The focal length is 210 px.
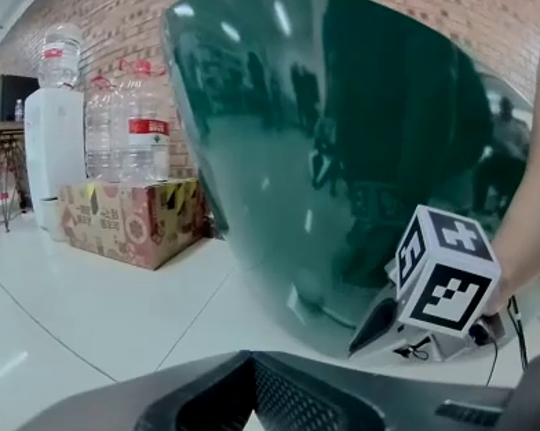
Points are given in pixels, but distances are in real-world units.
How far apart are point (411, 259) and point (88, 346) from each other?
0.582 meters

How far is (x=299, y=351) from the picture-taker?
0.402m

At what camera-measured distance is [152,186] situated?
626 millimetres

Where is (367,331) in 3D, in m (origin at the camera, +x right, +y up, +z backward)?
(0.128, -0.143, -0.232)

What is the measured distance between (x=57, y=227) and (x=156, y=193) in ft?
2.298

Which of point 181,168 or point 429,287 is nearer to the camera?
point 429,287

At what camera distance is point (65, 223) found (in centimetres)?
71.9

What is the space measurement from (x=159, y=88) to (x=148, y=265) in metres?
0.754

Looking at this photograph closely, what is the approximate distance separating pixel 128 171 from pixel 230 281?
63.0 cm

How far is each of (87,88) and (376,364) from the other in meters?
1.997

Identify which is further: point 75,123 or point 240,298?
point 75,123

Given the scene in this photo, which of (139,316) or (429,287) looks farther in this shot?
(139,316)

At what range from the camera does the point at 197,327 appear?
0.431 m

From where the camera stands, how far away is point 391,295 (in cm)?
22.4

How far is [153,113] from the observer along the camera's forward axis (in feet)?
2.488

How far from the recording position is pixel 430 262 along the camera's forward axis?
121 millimetres

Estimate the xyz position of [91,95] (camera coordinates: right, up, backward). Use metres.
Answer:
(-1.131, 0.842, -1.007)

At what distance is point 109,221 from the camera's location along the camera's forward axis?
64.9 cm

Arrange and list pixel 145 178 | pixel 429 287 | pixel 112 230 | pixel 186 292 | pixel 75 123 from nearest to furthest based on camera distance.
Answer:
1. pixel 429 287
2. pixel 186 292
3. pixel 112 230
4. pixel 145 178
5. pixel 75 123

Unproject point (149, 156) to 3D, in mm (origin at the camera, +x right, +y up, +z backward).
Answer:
(-474, 251, -749)

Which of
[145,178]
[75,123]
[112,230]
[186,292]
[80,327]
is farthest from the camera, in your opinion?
[75,123]

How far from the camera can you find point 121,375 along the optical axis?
0.853 feet

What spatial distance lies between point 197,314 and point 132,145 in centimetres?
68.0
